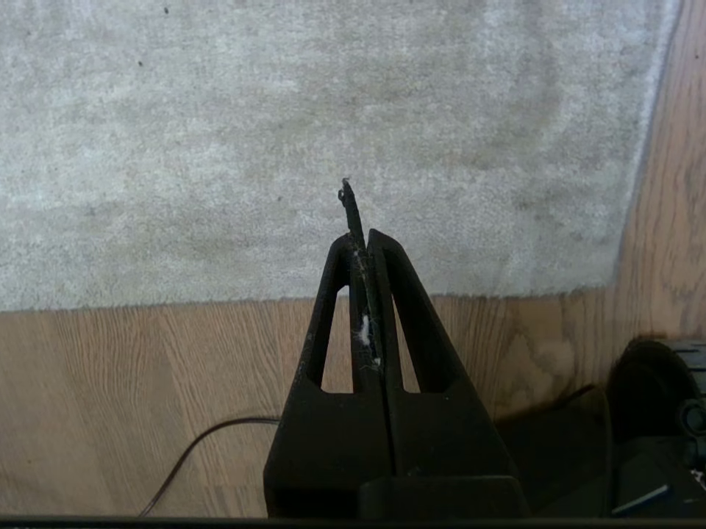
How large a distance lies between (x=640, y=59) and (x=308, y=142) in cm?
28.8

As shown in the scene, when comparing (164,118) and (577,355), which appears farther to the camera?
(577,355)

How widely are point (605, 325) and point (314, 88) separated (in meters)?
0.396

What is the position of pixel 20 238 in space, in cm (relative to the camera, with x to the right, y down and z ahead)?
(-34.7, -2.7, 47.0)

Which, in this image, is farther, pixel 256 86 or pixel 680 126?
pixel 680 126

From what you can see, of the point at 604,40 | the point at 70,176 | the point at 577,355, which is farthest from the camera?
the point at 577,355

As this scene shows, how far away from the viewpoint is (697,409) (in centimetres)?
43.1

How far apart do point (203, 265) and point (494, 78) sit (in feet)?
1.068

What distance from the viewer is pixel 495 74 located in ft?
1.360

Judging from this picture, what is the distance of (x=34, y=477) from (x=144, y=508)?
0.154 meters

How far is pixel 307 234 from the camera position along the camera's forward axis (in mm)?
467

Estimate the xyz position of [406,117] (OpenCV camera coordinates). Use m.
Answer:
(0.046, -0.131, 0.426)

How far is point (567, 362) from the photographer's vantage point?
0.549m

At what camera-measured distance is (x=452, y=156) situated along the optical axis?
440mm

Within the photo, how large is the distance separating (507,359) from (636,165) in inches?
9.28

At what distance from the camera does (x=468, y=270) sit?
18.86 inches

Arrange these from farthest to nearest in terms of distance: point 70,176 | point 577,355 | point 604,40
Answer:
point 577,355 → point 70,176 → point 604,40

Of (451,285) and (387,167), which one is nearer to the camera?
(387,167)

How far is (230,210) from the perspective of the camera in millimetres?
457

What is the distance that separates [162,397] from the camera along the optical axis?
559 millimetres

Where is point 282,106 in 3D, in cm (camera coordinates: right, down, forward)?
(-6.3, -14.0, 41.9)

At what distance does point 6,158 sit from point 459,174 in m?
0.432

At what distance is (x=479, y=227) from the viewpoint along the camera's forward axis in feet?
1.520
